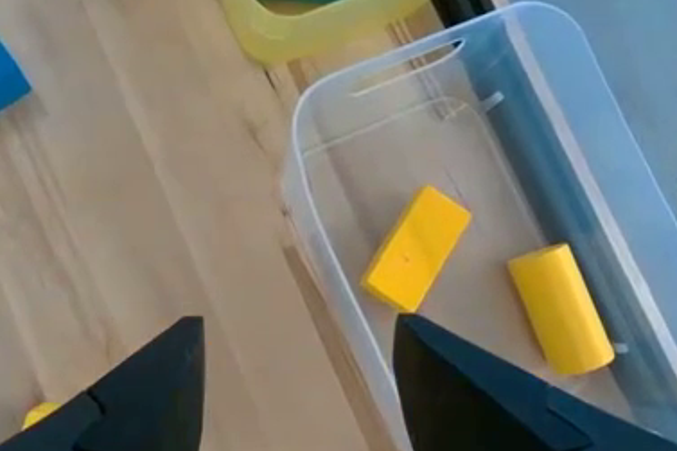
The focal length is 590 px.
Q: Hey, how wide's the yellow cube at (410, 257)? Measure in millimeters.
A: 31 mm
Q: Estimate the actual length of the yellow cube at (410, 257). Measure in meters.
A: 0.06 m
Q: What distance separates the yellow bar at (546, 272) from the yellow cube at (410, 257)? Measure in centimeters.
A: 7 cm
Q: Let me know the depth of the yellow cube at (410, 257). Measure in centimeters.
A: 29 cm
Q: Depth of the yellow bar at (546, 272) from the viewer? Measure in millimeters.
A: 292 mm
